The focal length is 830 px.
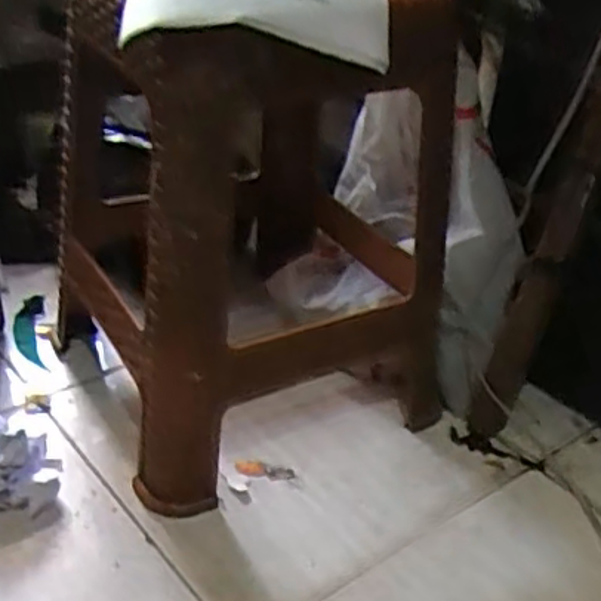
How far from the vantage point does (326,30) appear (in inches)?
27.72

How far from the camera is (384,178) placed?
3.422 ft

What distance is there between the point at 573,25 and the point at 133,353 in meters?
0.56

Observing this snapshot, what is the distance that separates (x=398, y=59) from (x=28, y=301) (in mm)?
650

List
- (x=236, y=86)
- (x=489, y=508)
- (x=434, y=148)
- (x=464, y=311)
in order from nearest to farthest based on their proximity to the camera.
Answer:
(x=236, y=86) → (x=434, y=148) → (x=489, y=508) → (x=464, y=311)

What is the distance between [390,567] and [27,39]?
106.6 centimetres

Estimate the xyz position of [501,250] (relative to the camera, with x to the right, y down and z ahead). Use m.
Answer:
(0.221, -0.054, 0.922)

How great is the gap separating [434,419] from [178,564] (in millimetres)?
355

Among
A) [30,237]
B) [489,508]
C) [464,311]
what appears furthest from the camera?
[30,237]

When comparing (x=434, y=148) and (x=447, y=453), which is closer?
(x=434, y=148)

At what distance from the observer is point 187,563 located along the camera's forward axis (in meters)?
0.76

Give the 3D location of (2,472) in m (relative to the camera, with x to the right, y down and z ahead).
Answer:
(-0.286, 0.165, 0.784)

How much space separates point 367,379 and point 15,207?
2.053 feet

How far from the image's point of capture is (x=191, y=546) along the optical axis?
77.4 centimetres

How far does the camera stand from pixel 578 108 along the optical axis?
803mm

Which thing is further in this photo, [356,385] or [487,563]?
[356,385]

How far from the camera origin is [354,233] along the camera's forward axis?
1.07 meters

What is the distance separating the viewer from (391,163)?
104.5 centimetres

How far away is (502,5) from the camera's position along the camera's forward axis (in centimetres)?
85.1

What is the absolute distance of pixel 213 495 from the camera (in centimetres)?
80.5

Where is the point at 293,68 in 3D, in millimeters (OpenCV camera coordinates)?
(-5, -180, 649)

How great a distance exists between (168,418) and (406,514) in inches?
10.14

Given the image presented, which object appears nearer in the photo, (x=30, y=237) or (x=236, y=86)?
(x=236, y=86)
